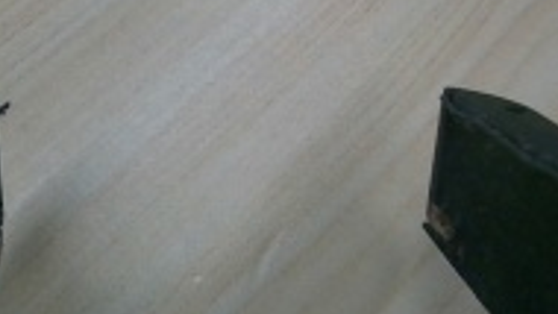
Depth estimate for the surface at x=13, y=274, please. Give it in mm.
Maybe 108mm.
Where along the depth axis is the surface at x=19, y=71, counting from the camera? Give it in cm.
12.1cm, roughly.
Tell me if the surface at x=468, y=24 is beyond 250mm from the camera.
Nope
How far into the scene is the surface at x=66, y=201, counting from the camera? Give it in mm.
I'd say 114mm.
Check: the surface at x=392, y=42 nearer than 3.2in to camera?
Nope
